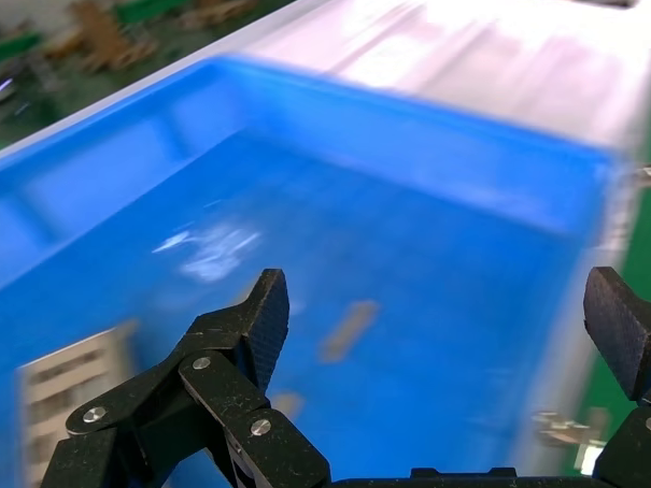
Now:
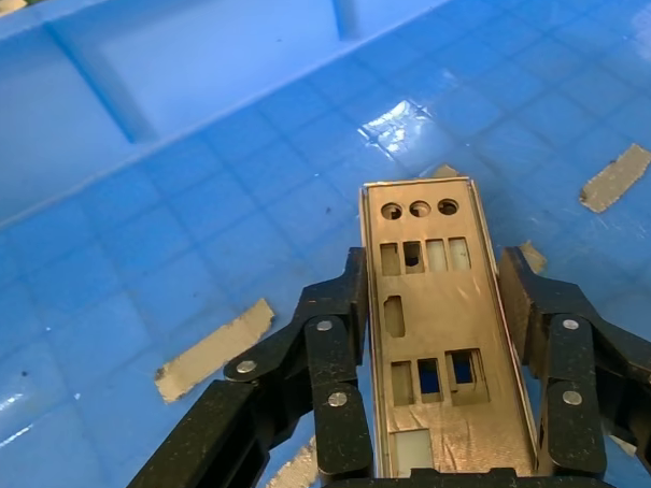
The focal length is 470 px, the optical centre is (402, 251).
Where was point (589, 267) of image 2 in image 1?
hidden
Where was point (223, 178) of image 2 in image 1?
out of view
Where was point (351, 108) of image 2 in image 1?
[51, 279]
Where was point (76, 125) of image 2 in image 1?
out of view
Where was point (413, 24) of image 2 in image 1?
[112, 202]
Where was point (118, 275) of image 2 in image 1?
out of view
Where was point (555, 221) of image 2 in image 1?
hidden
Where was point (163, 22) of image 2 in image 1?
out of view
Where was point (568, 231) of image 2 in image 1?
hidden
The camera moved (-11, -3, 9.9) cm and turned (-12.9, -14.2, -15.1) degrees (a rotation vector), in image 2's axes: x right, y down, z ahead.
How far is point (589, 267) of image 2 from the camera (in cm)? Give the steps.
In image 1: hidden, so can't triangulate
Estimated depth ≈ 18.6 cm
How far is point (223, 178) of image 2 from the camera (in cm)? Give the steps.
In image 1: out of view, so can't triangulate
Estimated depth ≈ 21.5 cm
